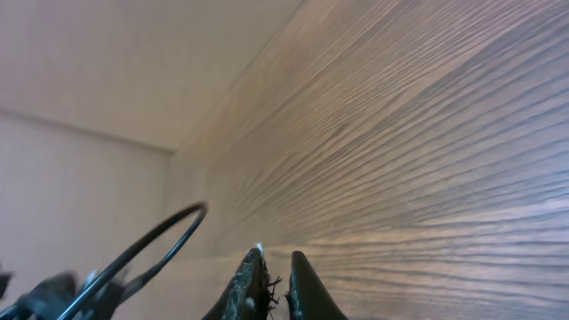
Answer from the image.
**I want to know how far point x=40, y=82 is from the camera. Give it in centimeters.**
68.4

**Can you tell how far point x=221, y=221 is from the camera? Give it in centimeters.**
55.4

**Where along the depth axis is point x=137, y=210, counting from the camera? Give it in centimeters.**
94.0

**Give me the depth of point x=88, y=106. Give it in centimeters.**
76.9

